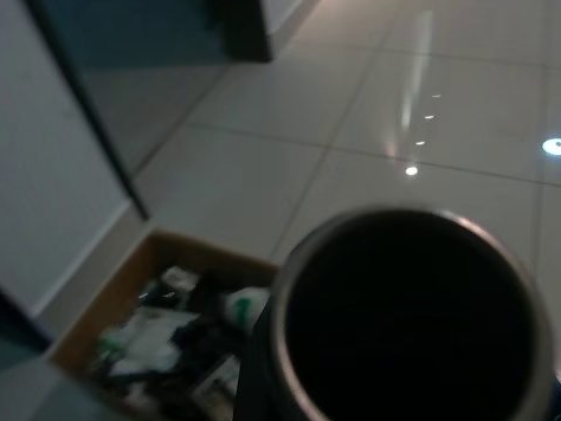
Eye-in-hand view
In three-dimensional space, how far apart are the spot at (345, 260) and the spot at (334, 129)? 97.3 cm
From the camera's point of view, which is nearer: the spot at (71, 280) or the spot at (345, 260)? The spot at (345, 260)
how far away is the spot at (169, 369) from the spot at (515, 403) 54.0 cm
Does the spot at (169, 369) appear closer to the camera than the spot at (400, 235) in this picture? Answer yes or no. No
Would the spot at (515, 403) be more than 12 cm from the camera in this shot? Answer yes or no. No
How far does the spot at (400, 235) sit from the spot at (161, 356)? 53.8 cm
From the camera's point of view, is the spot at (334, 129) more than 220 cm away? Answer yes or no. No
What's the depth of the spot at (161, 356) in this frame? 58.0 cm
